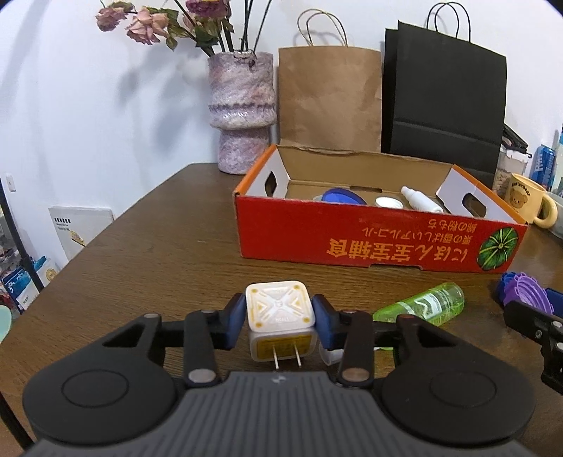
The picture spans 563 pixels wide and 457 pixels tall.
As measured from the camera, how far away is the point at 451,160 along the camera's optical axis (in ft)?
1.362

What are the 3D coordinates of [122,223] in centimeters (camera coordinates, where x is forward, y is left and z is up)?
(33.7, 23.1, 1.6)

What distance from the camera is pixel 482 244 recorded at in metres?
0.218

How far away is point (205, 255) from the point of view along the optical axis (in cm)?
27.4

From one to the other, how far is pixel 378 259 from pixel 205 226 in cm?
21.2

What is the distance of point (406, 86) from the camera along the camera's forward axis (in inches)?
14.60

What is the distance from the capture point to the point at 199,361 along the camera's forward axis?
65 millimetres

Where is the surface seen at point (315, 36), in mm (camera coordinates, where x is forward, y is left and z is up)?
(433, -75, 418)

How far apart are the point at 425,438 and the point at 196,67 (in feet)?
2.199

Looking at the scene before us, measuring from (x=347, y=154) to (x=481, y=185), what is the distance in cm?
22.7

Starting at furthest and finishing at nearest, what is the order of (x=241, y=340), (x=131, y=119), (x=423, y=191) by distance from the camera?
(x=131, y=119) > (x=423, y=191) > (x=241, y=340)

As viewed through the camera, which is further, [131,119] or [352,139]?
[131,119]

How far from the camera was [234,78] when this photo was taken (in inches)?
15.47

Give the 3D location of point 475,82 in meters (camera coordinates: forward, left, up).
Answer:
(0.329, -0.370, 0.288)

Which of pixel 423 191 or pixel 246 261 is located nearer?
pixel 246 261

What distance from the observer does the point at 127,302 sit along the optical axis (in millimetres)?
208

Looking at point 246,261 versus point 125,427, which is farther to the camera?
point 246,261

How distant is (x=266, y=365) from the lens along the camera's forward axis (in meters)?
0.163

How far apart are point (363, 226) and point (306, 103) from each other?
0.343m

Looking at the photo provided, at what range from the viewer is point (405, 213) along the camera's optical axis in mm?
214

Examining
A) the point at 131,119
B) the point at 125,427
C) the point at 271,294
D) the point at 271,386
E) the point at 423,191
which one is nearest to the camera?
the point at 125,427

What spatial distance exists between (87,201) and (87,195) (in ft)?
0.078

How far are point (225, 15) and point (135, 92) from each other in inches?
14.80
